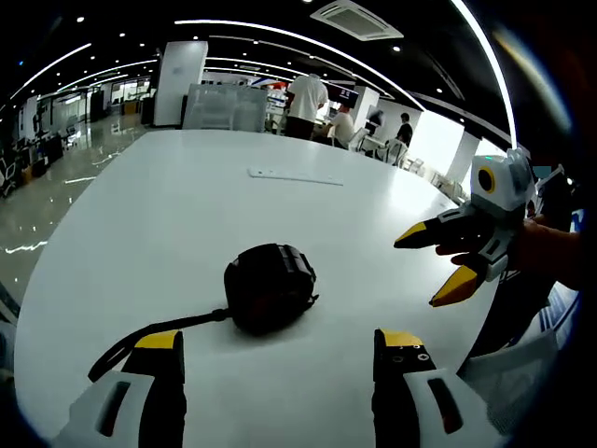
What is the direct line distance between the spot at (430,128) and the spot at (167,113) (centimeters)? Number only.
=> 700.9
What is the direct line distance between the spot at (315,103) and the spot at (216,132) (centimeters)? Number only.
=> 233.4
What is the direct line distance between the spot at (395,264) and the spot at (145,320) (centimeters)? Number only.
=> 40.1
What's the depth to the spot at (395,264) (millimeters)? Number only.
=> 335
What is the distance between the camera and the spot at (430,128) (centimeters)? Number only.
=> 386.6
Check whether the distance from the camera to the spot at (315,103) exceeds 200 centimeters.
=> yes
